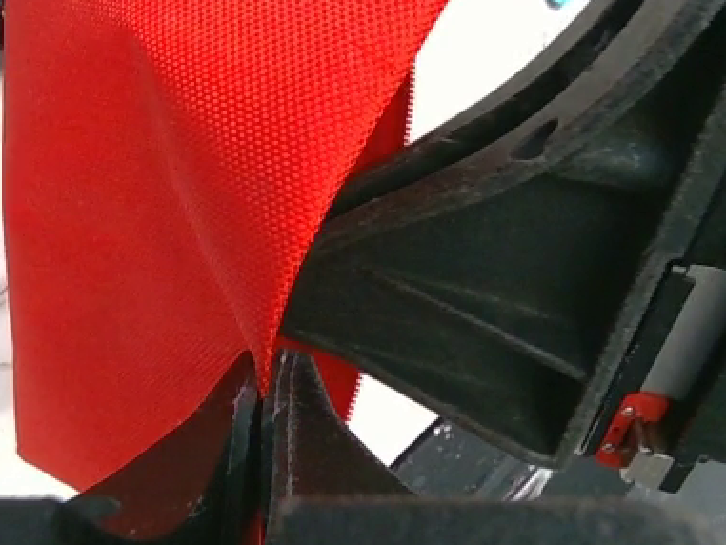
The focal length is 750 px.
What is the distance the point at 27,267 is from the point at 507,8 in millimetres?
311

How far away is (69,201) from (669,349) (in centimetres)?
12.4

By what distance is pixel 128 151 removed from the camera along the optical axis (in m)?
0.143

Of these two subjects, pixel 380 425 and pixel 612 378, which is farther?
pixel 380 425

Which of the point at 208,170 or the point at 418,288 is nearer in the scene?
the point at 208,170

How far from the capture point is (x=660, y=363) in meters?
0.135

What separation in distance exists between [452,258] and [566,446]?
1.68 inches

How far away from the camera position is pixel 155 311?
15.8 cm

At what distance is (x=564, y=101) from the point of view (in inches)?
4.95

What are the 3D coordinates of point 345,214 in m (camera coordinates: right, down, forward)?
(-0.004, -0.012, 0.151)

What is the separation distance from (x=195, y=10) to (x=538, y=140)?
61 mm

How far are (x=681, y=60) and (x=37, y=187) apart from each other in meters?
0.132

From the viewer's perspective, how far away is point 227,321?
0.144 metres

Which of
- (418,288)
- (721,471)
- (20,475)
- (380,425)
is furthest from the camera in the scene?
(721,471)

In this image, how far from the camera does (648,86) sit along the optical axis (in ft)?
0.365

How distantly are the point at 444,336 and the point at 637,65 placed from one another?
0.214 feet

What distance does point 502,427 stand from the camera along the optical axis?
152mm

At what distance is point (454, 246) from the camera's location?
0.466 feet

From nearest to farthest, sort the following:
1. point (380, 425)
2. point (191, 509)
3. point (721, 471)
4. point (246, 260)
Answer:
point (191, 509), point (246, 260), point (380, 425), point (721, 471)

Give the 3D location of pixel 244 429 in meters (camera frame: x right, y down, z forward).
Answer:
(-0.016, 0.021, 0.100)

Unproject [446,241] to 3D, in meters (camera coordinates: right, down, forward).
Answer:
(0.015, -0.006, 0.142)

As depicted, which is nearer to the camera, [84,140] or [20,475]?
[84,140]

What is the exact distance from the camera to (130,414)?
0.574ft
